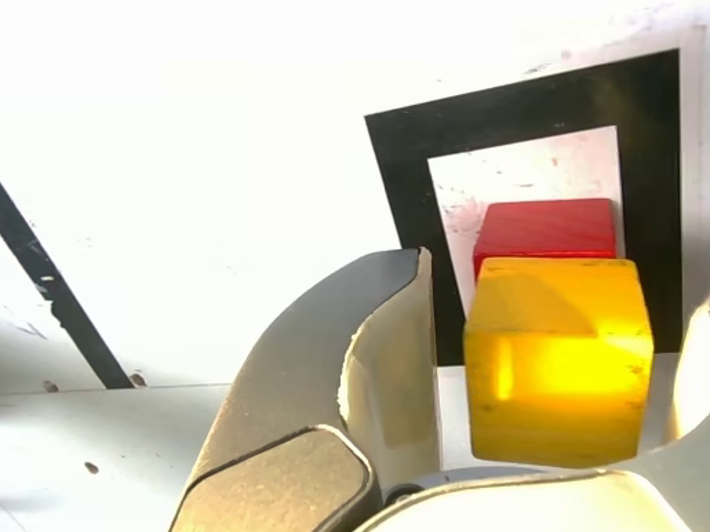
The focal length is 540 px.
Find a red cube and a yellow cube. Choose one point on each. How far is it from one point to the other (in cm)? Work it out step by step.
Red cube: at (541, 229), depth ≈ 16.1 cm
Yellow cube: at (559, 336), depth ≈ 11.5 cm
Offset across the image ≈ 3.0 cm
Depth offset = 16.1 - 11.5 = 4.6 cm
Distance = √(offset across the image² + depth offset²) = √(3.0² + 4.6²) = 5.5 cm
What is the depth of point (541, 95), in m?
0.165
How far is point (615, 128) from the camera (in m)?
0.166
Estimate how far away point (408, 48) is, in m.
0.166
